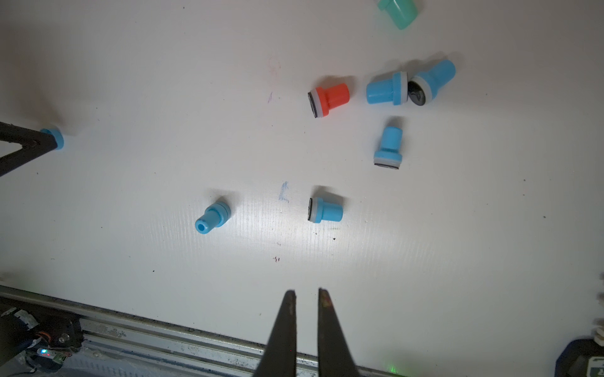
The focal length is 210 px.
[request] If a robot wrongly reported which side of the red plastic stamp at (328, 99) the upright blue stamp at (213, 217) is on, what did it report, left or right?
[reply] right
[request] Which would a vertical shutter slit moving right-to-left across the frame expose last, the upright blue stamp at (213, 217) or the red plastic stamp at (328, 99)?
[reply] the upright blue stamp
